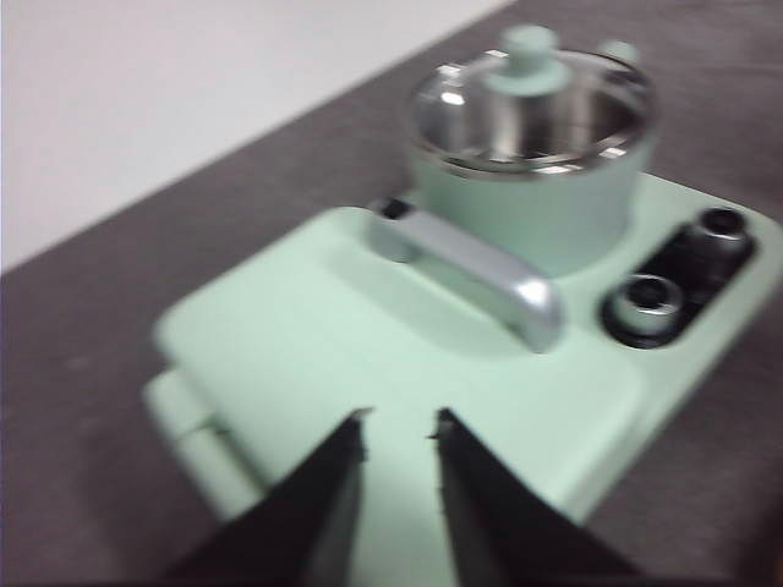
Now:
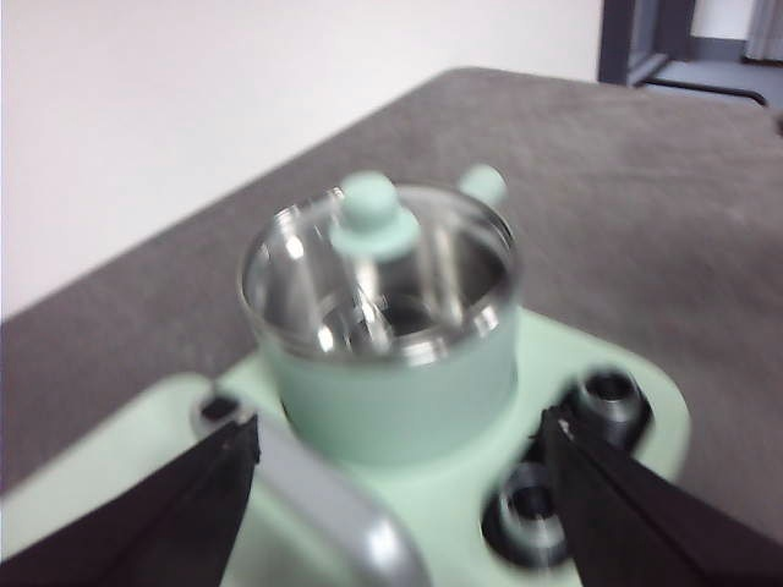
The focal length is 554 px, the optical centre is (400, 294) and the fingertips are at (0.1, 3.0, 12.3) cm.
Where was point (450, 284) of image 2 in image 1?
[578, 140]
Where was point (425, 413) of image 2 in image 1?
[554, 224]
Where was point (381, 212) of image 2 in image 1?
[540, 56]
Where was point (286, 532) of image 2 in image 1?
[448, 301]
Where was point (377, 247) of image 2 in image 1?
[532, 87]
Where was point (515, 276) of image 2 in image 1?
[649, 120]
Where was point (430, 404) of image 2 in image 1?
[560, 215]
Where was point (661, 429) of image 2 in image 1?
[763, 258]
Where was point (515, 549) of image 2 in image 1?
[629, 328]
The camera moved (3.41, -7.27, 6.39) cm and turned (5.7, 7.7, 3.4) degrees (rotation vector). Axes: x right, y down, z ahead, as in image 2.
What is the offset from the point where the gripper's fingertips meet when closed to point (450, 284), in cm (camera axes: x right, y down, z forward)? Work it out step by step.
Match in image 1: (578, 140)
Lens distortion: small
Corrected for the turn = (578, 140) rotated by (-5.7, -7.7, -3.4) degrees = (489, 194)
Shift in y = 194 - 284 = -90 px
Pixels from centre = 194 - 294 = -100 px
Depth = (focal length × move down - pixels from centre × move ahead) / shift = (554 × (-7.27) - (-100) × 6.39) / (-90) = (-4027.58 - (-639)) / (-90) = -3388.58 / (-90) = 37.7 cm
Right of the camera = (x - centre x) × depth / focal length = (450 - 400) × 37.7 / 554 = 3.4 cm
Down from the camera = (y - centre y) × depth / focal length = (284 - 294) × 37.7 / 554 = -0.7 cm
From the fingertips = (right, down, depth) - fingertips = (3.4, -0.7, 37.7) - (0.1, 3.0, 12.3) = (3.3, -3.7, 25.4) cm
Is that point where the fingertips would close? no
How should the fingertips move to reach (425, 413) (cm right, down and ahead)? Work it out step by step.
Match in image 1: (554, 224)
Lens distortion: small
Corrected for the turn = (554, 224) rotated by (-5.7, -7.7, -3.4) degrees = (473, 274)
Shift in y = 274 - 413 = -139 px
Pixels from centre = 274 - 294 = -20 px
Depth = (focal length × move down - pixels from centre × move ahead) / shift = (554 × (-7.27) - (-20) × 6.39) / (-139) = (-4027.58 - (-127.8)) / (-139) = -3899.78 / (-139) = 28.1 cm
Right of the camera = (x - centre x) × depth / focal length = (425 - 400) × 28.1 / 554 = 1.3 cm
Down from the camera = (y - centre y) × depth / focal length = (413 - 294) × 28.1 / 554 = 6.0 cm
From the fingertips = (right, down, depth) - fingertips = (1.3, 6.0, 28.1) - (0.1, 3.0, 12.3) = (1.2, 3.0, 15.8) cm
Is that point where the fingertips would close? no
